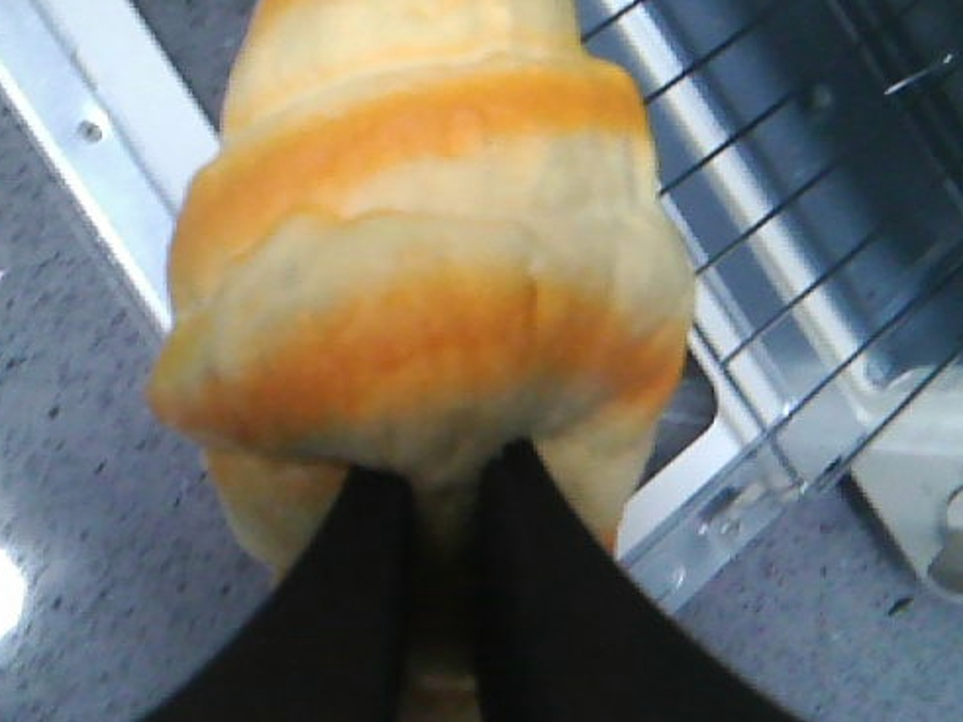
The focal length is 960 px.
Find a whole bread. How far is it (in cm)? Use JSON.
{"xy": [428, 265], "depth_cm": 10.4}
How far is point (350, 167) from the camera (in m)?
0.11
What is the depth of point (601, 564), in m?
0.08
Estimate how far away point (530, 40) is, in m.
0.12
